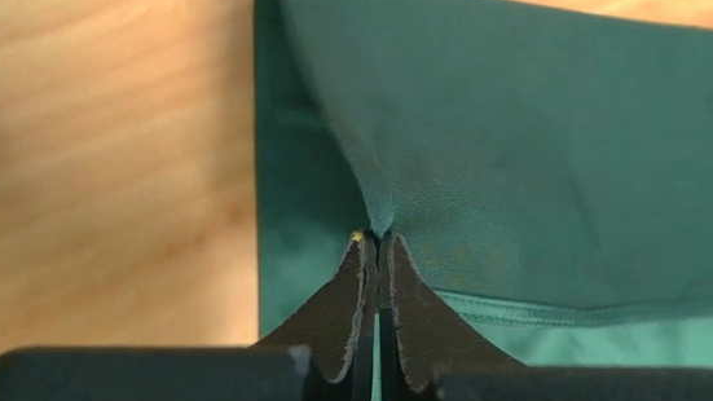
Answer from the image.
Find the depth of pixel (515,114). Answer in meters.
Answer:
~0.277 meters
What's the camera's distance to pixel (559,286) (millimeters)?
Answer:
~285 millimeters
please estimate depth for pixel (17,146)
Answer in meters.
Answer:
~0.214 meters
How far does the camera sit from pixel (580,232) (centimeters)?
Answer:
~28.5 centimeters
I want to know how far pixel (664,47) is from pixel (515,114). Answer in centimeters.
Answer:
~11.8 centimeters
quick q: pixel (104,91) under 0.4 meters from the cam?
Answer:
yes
